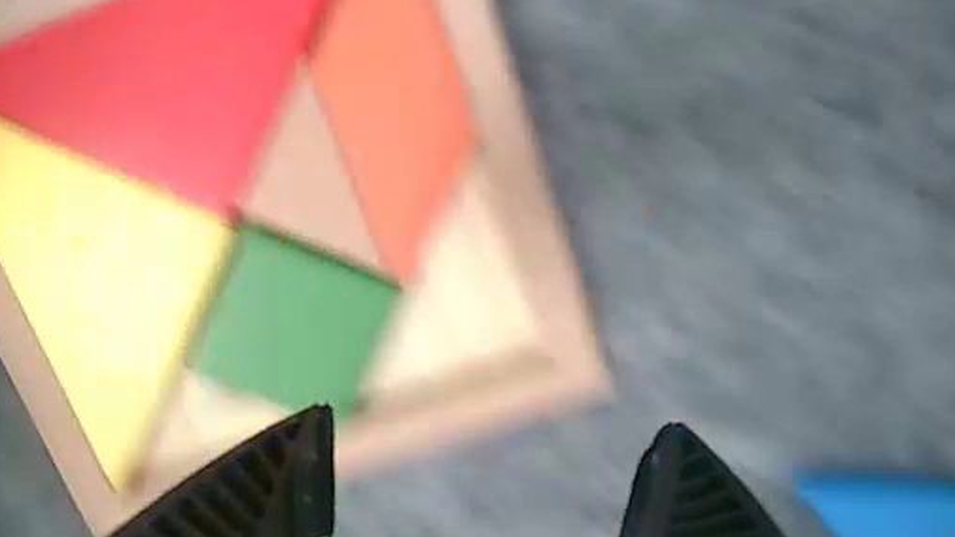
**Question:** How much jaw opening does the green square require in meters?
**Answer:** 0.036 m

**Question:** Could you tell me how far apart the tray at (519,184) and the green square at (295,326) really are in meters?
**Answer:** 0.055 m

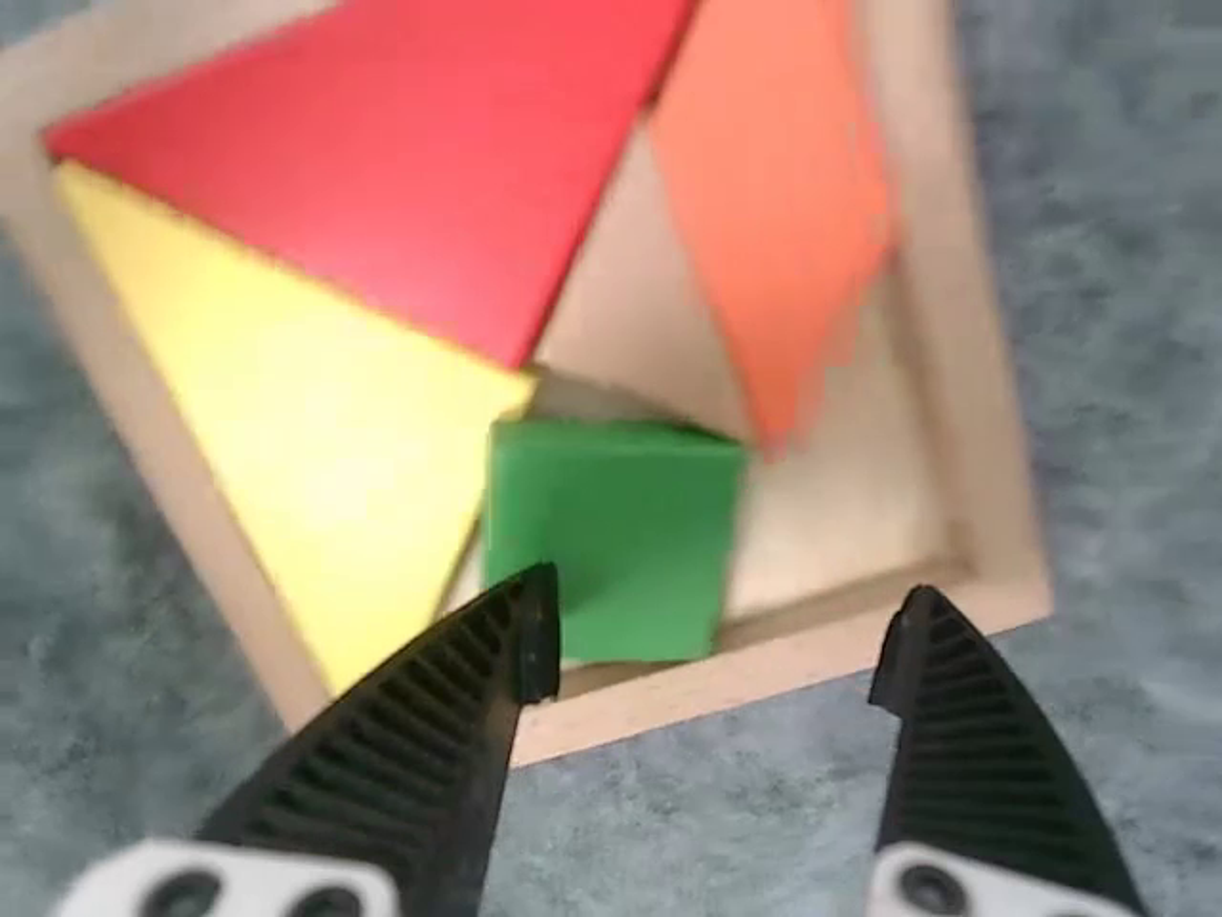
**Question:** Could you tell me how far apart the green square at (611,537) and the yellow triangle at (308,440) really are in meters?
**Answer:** 0.047 m

